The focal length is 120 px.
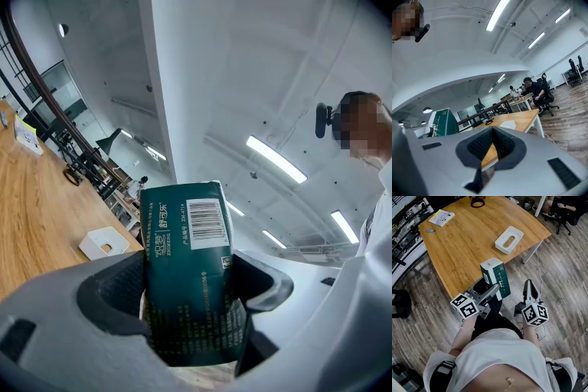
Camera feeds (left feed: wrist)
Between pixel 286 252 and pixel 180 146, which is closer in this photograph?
pixel 180 146

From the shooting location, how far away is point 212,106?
7.456 feet

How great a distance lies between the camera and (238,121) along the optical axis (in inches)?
92.33

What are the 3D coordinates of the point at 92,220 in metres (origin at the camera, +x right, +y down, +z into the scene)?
(-0.505, 0.121, 0.440)

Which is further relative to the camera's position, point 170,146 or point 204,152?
point 204,152

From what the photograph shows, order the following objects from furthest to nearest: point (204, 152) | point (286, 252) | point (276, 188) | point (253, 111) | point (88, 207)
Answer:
point (286, 252)
point (204, 152)
point (276, 188)
point (253, 111)
point (88, 207)

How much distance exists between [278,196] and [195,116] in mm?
3062

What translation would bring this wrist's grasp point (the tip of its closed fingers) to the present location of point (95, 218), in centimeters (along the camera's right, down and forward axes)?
(-52.3, 6.8, 36.6)

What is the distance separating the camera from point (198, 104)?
1915 millimetres

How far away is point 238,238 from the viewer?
491.2 cm

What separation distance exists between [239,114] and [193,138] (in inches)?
47.46

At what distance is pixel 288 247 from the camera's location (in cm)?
393.0

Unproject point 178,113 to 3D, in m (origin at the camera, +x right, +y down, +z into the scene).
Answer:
(-0.288, -1.394, 1.693)

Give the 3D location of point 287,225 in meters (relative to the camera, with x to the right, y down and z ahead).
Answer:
(3.313, 1.063, 3.562)

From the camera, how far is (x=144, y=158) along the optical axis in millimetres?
5761

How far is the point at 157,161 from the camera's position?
517.3 centimetres

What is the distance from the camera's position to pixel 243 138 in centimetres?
258.6

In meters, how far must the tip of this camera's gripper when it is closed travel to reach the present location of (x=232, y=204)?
4.090

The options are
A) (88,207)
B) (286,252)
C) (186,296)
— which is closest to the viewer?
(186,296)

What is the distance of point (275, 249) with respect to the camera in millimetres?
4840

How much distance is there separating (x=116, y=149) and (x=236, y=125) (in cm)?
661.4

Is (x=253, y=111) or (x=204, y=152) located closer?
(x=253, y=111)

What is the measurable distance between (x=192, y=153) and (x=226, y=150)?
96.7 cm

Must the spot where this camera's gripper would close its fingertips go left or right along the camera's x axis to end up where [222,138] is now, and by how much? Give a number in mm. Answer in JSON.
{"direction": "right", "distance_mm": 732}

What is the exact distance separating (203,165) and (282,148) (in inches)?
104.26

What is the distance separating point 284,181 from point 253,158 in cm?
99.8

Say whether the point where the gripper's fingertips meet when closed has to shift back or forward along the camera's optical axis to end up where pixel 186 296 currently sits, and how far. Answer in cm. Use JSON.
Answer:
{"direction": "back", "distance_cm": 3.9}
